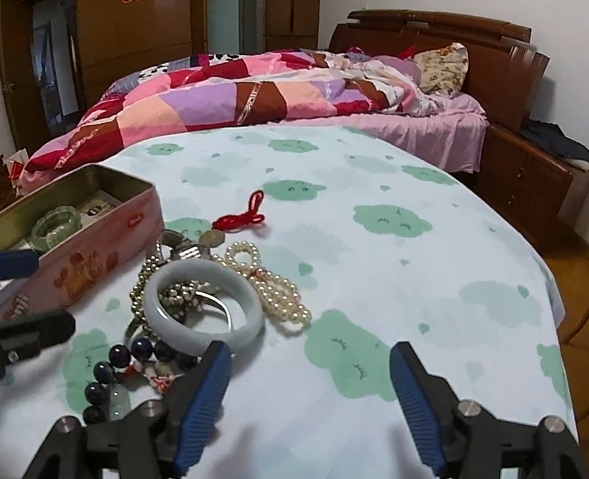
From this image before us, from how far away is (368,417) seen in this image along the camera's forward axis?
0.131 meters

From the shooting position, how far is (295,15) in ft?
9.392

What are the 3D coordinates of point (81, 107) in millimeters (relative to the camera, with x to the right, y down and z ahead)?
(-3197, -2061, 3597)

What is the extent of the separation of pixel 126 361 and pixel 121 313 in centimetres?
5.5

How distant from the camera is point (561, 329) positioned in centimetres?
82.8

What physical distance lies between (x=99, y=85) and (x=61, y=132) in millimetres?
1204

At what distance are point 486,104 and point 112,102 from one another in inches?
74.28

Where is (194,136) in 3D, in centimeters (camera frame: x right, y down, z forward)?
(-16.0, -16.7, 46.5)

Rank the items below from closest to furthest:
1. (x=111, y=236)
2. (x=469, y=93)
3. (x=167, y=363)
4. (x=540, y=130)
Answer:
(x=167, y=363) → (x=111, y=236) → (x=540, y=130) → (x=469, y=93)

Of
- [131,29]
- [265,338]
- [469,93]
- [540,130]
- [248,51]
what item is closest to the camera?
[265,338]

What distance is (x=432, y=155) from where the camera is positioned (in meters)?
1.245

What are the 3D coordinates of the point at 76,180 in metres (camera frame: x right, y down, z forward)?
(-0.254, -0.075, 0.297)

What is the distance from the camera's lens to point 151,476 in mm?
48

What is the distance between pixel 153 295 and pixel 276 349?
7.7cm

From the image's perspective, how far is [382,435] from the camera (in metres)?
0.122

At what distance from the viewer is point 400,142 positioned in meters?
1.154

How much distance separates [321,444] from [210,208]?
239 mm

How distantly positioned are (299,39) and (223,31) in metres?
1.043

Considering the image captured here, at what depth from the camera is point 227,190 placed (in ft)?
1.080

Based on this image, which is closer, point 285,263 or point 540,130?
point 285,263

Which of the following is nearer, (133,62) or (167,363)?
(167,363)

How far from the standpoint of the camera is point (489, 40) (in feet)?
4.071
